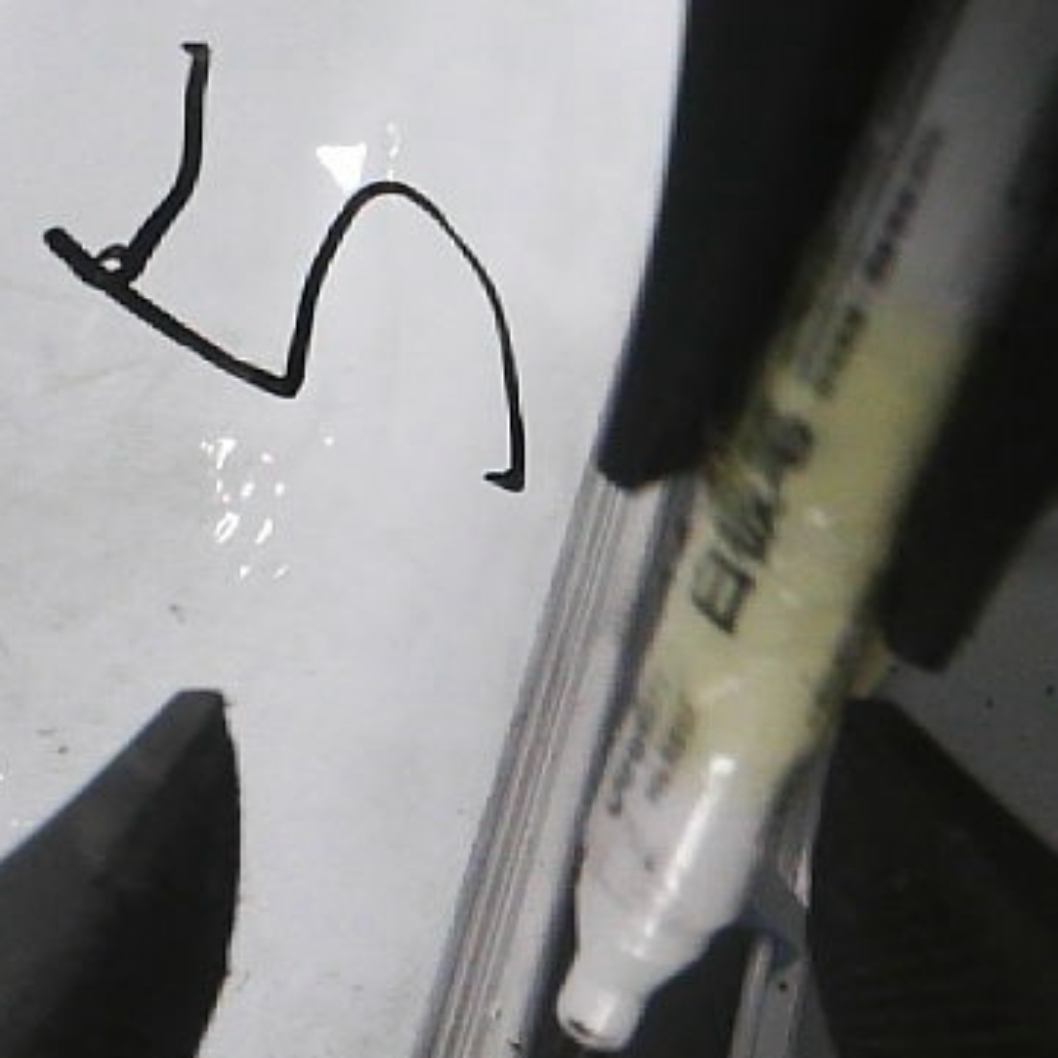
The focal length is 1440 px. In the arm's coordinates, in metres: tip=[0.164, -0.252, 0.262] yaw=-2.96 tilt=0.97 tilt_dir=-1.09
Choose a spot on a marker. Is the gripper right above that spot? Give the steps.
Marker: pixel (766, 637)
Spot straight below the gripper: (610, 864)
Error right in the image ≈ 0.019 m
Error up in the image ≈ 0.014 m
Image right, in the arm's axes = (cos(yaw), sin(yaw)) = (cos(-2.96), sin(-2.96)) = (-0.984, -0.181)
Image up, in the arm's axes = (-sin(yaw), cos(yaw)) = (0.181, -0.984)
Move = error right · image right + error up · image up = 0.019 · (-0.984, -0.181) + 0.014 · (0.181, -0.984) = (-0.016, -0.017) m
Goal = tip + move = (0.164, -0.252) + (-0.016, -0.017) = (0.148, -0.269) m
Distance to move = √((-0.016)² + (-0.017)²) = 0.023 m
Lined up (within 0.02 m)? 0.023 ≥ 0.02, so no
